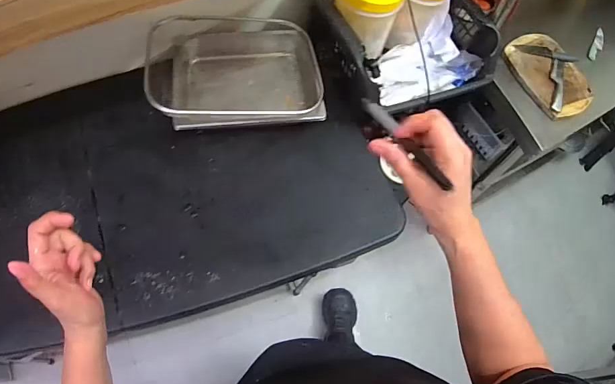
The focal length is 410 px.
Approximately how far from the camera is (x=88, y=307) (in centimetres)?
33.3

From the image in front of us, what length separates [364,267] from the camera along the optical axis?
1.48 metres

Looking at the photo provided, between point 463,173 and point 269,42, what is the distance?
2.365ft

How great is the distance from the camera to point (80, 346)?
1.083ft

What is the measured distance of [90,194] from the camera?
77.9cm

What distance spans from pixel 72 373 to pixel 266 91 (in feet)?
2.48

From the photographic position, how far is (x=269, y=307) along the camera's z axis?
1.45 metres

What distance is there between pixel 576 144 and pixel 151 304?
7.074 feet

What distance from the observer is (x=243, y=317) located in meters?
1.43

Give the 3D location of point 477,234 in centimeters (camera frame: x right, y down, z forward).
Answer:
(17.2, 4.5, 39.0)

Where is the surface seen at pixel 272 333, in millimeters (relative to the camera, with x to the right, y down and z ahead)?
(-112, 514, 1428)

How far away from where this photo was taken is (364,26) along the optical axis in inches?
34.97

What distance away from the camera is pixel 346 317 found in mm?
1444

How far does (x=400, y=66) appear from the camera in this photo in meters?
1.03

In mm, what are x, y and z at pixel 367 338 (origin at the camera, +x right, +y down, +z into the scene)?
(232, 541, 1451)
